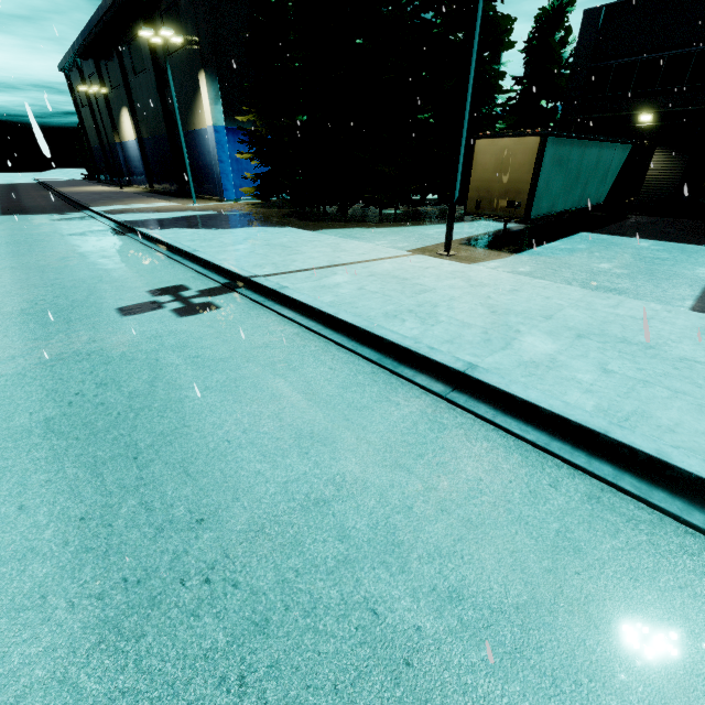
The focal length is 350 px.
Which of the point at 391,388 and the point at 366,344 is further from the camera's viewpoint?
the point at 366,344

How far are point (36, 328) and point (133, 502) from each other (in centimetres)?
578

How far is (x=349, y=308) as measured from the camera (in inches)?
279

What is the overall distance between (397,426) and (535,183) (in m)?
10.3

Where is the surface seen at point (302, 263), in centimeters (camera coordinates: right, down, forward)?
(-146, -259, 1029)

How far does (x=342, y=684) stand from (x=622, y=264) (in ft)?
42.0

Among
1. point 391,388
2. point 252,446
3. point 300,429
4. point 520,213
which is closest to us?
point 252,446

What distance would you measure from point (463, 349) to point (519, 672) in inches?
156

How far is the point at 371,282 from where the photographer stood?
866 cm

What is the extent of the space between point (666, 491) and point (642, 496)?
268 millimetres

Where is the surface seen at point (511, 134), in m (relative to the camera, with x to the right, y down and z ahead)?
(4.89, -6.68, 10.83)

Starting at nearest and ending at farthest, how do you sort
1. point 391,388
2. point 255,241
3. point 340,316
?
point 391,388 < point 340,316 < point 255,241

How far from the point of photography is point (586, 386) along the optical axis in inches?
182

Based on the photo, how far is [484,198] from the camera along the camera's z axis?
1209cm

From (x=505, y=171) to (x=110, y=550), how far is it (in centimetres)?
1317

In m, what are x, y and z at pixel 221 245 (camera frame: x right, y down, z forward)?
(-4.70, -3.87, 12.70)

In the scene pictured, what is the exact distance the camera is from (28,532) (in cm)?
310

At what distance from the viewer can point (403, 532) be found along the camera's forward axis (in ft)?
10.1

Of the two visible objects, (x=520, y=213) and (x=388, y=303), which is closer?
(x=388, y=303)

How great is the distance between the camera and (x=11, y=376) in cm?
539

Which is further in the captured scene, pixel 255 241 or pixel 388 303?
pixel 255 241

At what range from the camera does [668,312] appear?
688 centimetres

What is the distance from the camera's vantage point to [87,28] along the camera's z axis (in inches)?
1492
